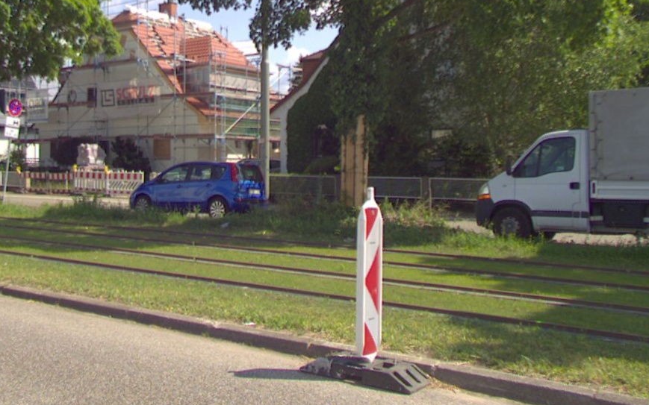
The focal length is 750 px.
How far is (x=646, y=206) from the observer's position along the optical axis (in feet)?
46.1

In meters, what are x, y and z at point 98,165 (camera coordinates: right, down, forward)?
(-11.11, -1.72, 35.54)

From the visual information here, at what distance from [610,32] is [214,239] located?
8345 mm

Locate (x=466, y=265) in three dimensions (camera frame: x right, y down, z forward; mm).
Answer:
(2011, 873, 11691)

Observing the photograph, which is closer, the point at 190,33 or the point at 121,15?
the point at 121,15

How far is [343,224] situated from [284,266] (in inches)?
159

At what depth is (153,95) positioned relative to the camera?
36.6 meters

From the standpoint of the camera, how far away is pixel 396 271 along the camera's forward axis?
36.0 feet

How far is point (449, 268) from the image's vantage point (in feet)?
37.6

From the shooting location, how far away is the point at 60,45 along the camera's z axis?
30636 mm

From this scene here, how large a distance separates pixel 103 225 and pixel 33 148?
36.8m

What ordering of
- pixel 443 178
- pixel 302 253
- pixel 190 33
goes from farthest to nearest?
pixel 190 33, pixel 443 178, pixel 302 253

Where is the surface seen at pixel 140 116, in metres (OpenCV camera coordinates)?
(-9.44, -4.22, 37.12)

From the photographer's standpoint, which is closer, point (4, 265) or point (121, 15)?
point (4, 265)

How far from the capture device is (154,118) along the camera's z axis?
38.0 meters

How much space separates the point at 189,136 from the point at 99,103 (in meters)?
6.61

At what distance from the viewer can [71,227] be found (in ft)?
55.4

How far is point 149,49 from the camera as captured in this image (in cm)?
3850

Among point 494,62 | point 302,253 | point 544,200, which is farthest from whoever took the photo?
point 494,62

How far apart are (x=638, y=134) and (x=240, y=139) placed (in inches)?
978

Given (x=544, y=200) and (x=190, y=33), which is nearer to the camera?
(x=544, y=200)

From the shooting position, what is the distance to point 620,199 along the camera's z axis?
46.6 ft

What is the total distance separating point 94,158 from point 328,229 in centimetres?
2328
